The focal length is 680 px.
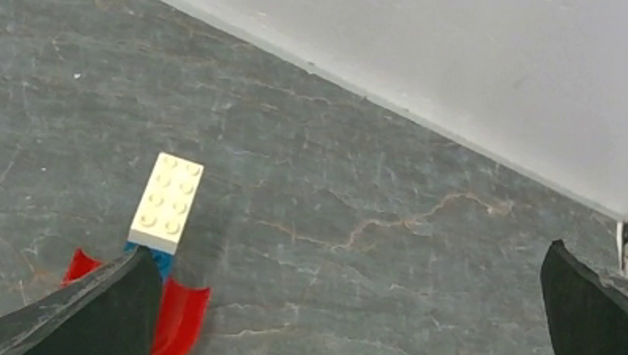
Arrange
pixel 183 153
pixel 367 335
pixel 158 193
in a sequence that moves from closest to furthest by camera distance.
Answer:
pixel 158 193
pixel 367 335
pixel 183 153

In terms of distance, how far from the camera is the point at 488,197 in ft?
2.159

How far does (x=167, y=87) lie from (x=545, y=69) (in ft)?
1.123

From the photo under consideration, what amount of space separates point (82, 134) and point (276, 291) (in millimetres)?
200

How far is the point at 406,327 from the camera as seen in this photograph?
21.73 inches

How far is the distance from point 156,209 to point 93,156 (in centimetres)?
12.4

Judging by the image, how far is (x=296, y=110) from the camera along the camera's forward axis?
640 millimetres

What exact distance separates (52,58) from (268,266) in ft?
0.836

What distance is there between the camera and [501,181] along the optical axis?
0.674 metres

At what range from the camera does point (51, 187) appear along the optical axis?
524mm

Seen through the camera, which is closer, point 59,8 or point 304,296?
point 304,296

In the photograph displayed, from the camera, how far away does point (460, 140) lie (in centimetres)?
68.6

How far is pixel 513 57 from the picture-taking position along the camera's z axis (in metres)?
0.617

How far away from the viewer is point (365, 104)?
0.672 metres

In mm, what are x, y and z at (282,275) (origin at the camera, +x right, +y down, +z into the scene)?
(-24, 78, 543)

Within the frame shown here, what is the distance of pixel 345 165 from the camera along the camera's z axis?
0.623m

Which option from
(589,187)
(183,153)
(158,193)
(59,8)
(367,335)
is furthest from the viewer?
(589,187)

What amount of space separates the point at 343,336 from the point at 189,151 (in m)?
0.200

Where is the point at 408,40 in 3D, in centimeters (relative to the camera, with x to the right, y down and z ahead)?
(9.0, -13.0, 64.0)

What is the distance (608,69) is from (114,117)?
432mm

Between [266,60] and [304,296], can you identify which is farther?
[266,60]

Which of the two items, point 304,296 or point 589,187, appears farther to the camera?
point 589,187

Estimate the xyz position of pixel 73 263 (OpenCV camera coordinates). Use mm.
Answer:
(-163, 59, 474)
